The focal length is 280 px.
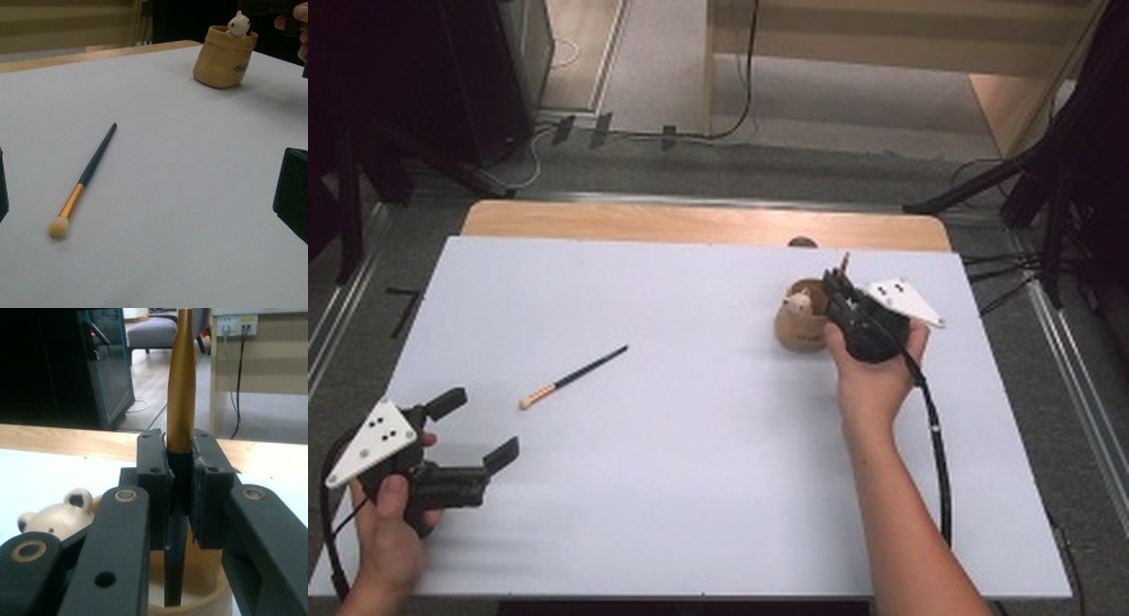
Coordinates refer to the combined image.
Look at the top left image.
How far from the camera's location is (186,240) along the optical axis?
19.5 cm

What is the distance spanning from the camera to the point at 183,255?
18.4cm

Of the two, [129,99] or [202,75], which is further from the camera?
[202,75]

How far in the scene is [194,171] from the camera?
26.1cm

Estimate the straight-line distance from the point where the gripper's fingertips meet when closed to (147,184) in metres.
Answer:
0.122

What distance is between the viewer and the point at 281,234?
0.716 ft

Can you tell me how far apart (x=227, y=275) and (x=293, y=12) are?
0.355 meters

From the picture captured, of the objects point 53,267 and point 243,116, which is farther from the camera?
point 243,116

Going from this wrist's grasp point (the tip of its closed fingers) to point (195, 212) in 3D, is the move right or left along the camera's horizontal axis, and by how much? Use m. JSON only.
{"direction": "right", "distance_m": 0.039}

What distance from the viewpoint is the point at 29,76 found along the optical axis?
37.1 cm

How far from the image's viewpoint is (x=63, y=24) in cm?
158.7

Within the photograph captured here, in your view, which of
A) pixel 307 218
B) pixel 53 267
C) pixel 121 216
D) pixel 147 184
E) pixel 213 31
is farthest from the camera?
pixel 213 31

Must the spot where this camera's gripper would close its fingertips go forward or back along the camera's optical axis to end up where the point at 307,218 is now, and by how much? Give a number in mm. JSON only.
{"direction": "back", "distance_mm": 23}

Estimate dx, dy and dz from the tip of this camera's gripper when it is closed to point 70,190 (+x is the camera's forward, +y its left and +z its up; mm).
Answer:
(96, 57, -21)

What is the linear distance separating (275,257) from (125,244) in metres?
0.101

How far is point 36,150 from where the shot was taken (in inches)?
9.49

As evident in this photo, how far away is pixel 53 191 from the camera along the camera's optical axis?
0.205m

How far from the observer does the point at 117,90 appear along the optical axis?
383 millimetres

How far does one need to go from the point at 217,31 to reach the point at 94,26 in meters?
1.546

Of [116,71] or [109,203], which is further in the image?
[116,71]

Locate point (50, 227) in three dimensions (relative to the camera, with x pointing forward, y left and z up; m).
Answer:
(0.171, 0.066, -0.048)

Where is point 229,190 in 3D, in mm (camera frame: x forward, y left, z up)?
(248, -62, -31)

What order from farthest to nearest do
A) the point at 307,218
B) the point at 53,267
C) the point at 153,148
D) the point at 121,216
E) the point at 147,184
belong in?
the point at 153,148 > the point at 147,184 > the point at 121,216 > the point at 53,267 > the point at 307,218

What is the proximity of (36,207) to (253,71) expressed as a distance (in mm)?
488

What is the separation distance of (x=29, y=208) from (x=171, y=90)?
11.20 inches

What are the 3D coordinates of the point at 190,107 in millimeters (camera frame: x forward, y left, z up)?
(376, -46, 61)

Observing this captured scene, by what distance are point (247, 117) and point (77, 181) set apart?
24.8cm
